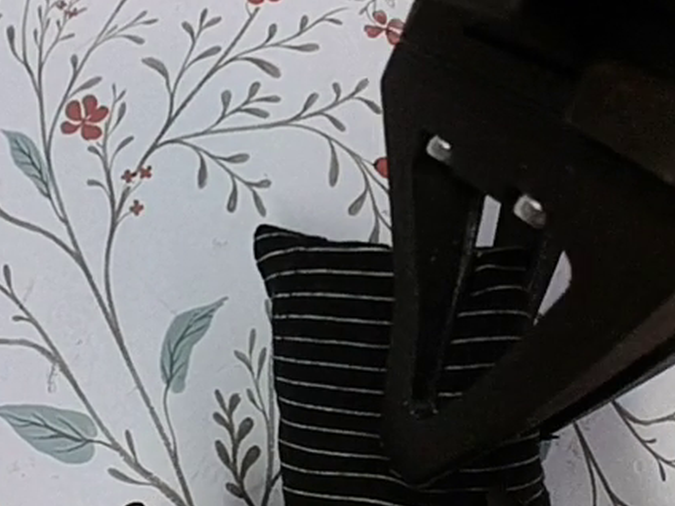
Depth-wise, the spot at pixel column 277, row 129 exceeds the spot at pixel column 401, row 381 by 5.7 cm.
The spot at pixel column 460, row 349 and the spot at pixel column 214, row 5 are 13.9 cm apart.
The range from the camera to the spot at pixel column 214, row 5 is 16.9 cm.
The distance between the lens and the spot at pixel column 460, row 349 is 10.5 cm.
The spot at pixel column 112, row 32 lies at roughly 16.1 cm from the camera.
Of the spot at pixel column 403, row 242 and the spot at pixel column 316, row 38, the one nearer the lens is the spot at pixel column 403, row 242.
